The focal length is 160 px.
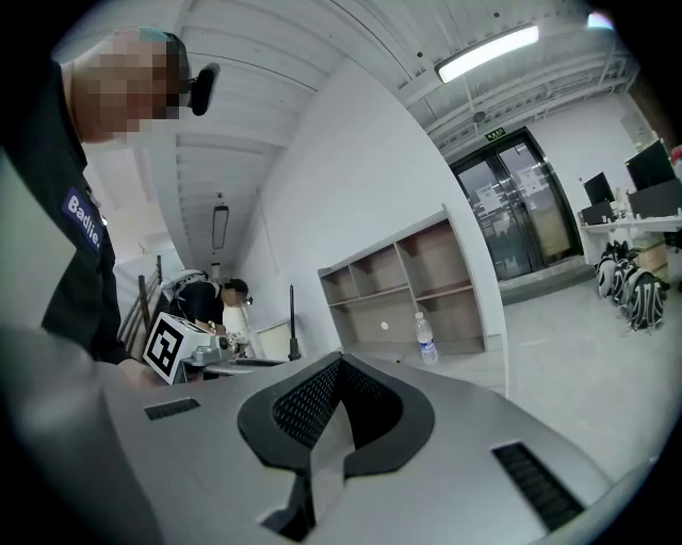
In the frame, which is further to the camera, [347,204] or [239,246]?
[239,246]

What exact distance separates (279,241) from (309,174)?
33.16 inches

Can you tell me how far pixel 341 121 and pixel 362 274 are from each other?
1.096m

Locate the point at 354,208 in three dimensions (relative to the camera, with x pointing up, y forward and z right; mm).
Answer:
(390, 973, 74)

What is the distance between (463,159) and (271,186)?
3.435 meters

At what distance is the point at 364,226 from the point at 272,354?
1.220 meters

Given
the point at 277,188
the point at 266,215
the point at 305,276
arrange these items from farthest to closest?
the point at 266,215
the point at 277,188
the point at 305,276

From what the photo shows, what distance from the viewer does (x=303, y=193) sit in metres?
1.331

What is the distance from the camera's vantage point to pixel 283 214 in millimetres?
1616

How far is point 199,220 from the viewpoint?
2066mm

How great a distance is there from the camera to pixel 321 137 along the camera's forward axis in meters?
1.076

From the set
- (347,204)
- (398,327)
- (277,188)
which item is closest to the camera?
(398,327)

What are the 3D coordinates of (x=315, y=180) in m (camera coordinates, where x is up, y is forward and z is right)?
(0.723, 1.191, -0.214)

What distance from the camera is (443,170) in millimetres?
588

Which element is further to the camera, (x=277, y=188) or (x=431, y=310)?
(x=277, y=188)

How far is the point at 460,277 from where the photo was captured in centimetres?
61.3

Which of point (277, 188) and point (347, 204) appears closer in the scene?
point (347, 204)

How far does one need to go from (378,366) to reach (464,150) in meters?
3.641

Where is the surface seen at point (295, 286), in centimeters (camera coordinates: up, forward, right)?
(-17.7, 164.5, -49.1)

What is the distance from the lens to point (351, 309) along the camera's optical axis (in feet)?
3.697

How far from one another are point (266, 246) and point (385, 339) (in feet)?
6.149

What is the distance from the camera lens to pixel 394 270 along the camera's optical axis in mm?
847

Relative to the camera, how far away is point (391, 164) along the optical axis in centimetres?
75.2
